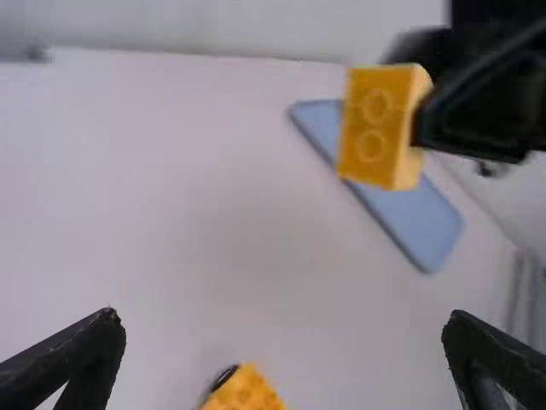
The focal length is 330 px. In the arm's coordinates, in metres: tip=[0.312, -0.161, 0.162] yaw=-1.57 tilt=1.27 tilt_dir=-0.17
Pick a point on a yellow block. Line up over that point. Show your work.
Yellow block: pixel (384, 97)
Where the gripper would land: below the image
Error right in the image ≈ 0.020 m
Error up in the image ≈ 0.078 m
Image right, in the arm's axes = (cos(yaw), sin(yaw)) = (cos(-1.57), sin(-1.57)) = (0.001, -1.000)
Image up, in the arm's axes = (-sin(yaw), cos(yaw)) = (1.000, 0.001)
Move = error right × image right + error up × image up = 0.020 × (0.001, -1.000) + 0.078 × (1.000, 0.001) = (0.078, -0.020) m
Goal = tip + move = (0.312, -0.161) + (0.078, -0.020) = (0.390, -0.181) m
Length of the move = √(0.078² + (-0.020)²) = 0.081 m
Lined up before the move (within 0.02 m)? 0.081 ≥ 0.02, so no
